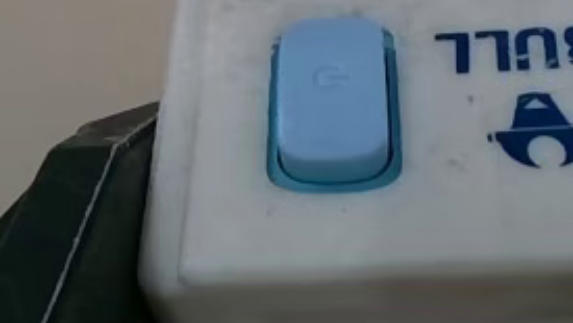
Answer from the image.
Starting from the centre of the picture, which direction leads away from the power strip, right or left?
Left
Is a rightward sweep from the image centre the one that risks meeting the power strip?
Yes
